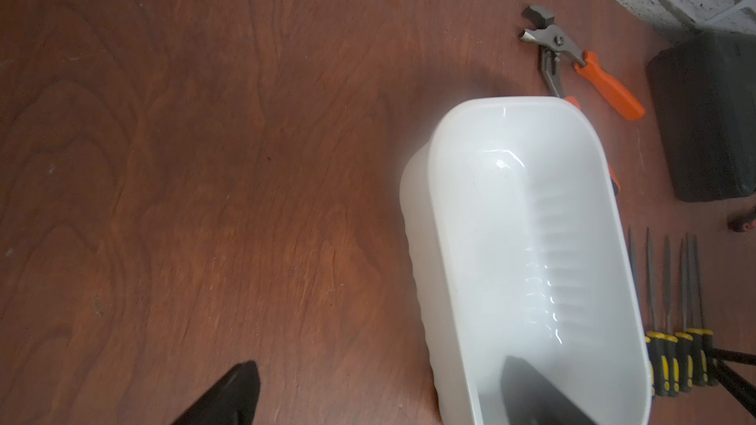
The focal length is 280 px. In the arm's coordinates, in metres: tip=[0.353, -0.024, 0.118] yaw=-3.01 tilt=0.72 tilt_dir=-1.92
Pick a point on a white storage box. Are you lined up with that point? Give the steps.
White storage box: at (524, 278)
Spot straight below the gripper: (325, 306)
Gap right in the image ≈ 0.184 m
Gap up in the image ≈ 0.011 m
Image right, in the arm's axes = (cos(yaw), sin(yaw)) = (cos(-3.01), sin(-3.01)) = (-0.991, -0.131)
Image up, in the arm's axes = (-sin(yaw), cos(yaw)) = (0.131, -0.991)
Move = gap right × image right + gap up × image up = 0.184 × (-0.991, -0.131) + 0.011 × (0.131, -0.991) = (-0.181, -0.035) m
Goal = tip + move = (0.353, -0.024) + (-0.181, -0.035) = (0.172, -0.059) m
Distance to move = √((-0.181)² + (-0.035)²) = 0.184 m
Lined up (within 0.02 m)? 0.184 ≥ 0.02, so no
